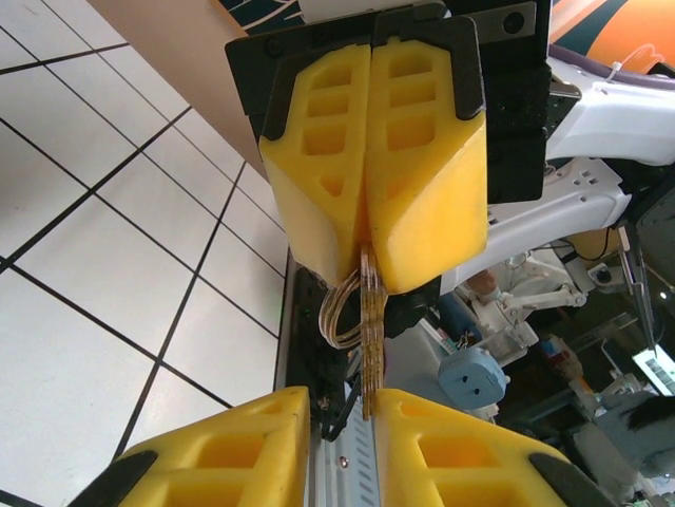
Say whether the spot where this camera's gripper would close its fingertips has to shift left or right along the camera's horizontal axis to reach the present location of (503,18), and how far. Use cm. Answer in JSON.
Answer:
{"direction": "right", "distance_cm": 5.0}

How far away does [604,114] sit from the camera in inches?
10.98

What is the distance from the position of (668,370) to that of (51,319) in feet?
12.388

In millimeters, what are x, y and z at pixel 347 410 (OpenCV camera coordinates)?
(11, 141, 380)

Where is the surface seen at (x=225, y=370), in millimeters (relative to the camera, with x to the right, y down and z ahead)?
(-82, 85, 310)

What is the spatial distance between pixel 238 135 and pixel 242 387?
0.438 meters

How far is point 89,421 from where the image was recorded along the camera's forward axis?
0.687ft

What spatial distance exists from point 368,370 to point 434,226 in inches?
1.32

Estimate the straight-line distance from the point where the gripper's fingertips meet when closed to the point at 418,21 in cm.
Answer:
10.0

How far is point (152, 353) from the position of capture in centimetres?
26.6

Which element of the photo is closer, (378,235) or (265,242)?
(378,235)

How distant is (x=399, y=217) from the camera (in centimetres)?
7.6

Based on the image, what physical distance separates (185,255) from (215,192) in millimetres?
132

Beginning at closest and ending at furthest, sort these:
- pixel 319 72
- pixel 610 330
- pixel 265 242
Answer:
1. pixel 319 72
2. pixel 265 242
3. pixel 610 330

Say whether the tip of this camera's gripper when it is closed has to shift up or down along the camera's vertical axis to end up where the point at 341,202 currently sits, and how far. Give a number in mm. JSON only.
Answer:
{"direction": "up", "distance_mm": 44}

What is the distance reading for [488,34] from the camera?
0.129 metres

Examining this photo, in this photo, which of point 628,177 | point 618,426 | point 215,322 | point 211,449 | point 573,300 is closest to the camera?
point 211,449

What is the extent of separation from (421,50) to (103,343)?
0.767ft

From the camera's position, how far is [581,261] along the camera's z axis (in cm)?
76.8

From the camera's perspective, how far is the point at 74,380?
0.216 meters

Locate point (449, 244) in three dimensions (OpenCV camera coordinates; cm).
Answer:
(2.4, -0.2, 8.9)

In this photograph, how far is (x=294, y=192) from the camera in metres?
0.088

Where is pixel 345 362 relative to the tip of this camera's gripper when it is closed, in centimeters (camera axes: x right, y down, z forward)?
(0.9, 7.7, 33.9)

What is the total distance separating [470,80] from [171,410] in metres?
0.246

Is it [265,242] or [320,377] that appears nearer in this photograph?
[320,377]

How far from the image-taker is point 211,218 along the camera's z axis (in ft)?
1.399

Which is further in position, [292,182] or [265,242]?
[265,242]
